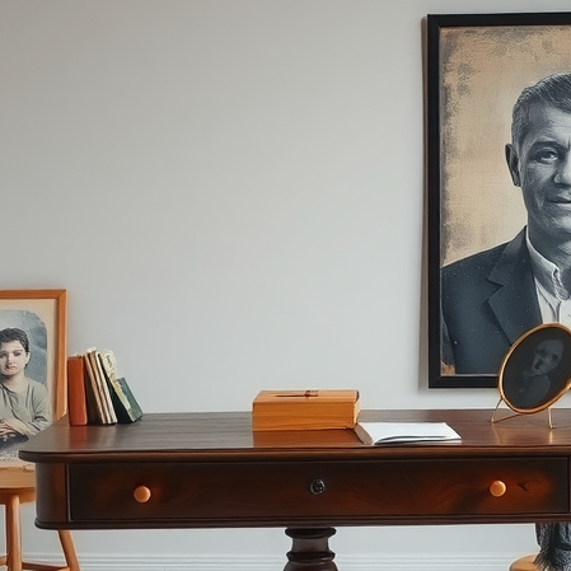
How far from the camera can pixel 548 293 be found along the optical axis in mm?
5223

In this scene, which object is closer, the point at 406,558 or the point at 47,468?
the point at 47,468

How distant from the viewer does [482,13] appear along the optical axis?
5.25 metres

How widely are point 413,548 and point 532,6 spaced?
2.03 metres

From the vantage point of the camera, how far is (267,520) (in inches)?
120

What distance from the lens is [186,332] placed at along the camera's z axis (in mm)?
5417

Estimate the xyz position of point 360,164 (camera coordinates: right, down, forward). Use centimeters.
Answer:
(28, -44, 534)

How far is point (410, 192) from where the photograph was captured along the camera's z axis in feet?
17.4

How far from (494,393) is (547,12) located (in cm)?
139

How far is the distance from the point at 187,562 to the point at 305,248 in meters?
1.26

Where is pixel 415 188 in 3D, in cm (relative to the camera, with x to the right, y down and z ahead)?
(48, -35, 532)

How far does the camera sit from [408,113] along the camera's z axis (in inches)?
209

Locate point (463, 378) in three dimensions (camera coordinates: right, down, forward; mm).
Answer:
(649, 339, 5274)

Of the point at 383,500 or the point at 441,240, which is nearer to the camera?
the point at 383,500

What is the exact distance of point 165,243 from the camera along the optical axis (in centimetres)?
542

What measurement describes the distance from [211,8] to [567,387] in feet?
8.82

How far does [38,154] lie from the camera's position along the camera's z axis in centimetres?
547

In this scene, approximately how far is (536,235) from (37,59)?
1.97 meters

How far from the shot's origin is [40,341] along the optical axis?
5474mm

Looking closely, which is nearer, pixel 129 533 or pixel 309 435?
pixel 309 435

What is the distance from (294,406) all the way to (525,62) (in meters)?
2.37
